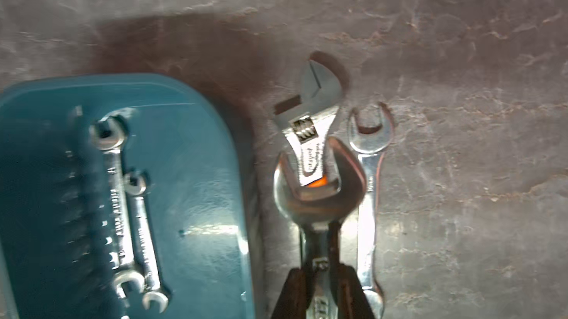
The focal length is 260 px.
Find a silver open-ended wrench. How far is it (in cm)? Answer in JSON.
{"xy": [107, 135], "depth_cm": 21.7}
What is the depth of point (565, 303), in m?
0.22
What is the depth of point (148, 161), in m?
0.22
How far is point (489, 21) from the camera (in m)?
0.19
